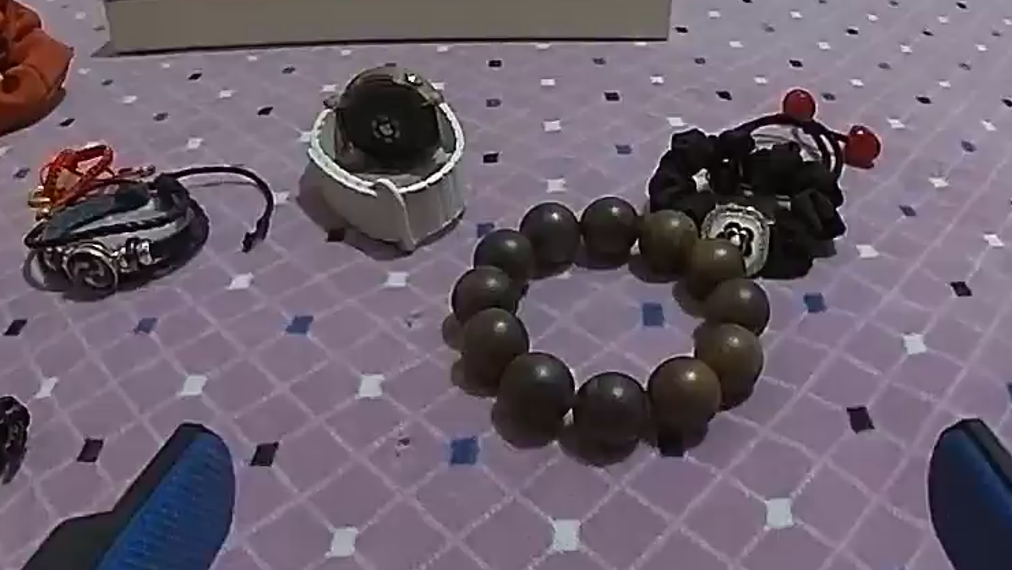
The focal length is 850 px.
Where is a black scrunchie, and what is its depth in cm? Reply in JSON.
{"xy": [790, 185], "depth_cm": 29.8}
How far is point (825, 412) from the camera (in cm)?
22.2
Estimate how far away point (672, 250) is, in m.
0.270
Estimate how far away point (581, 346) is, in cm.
24.5
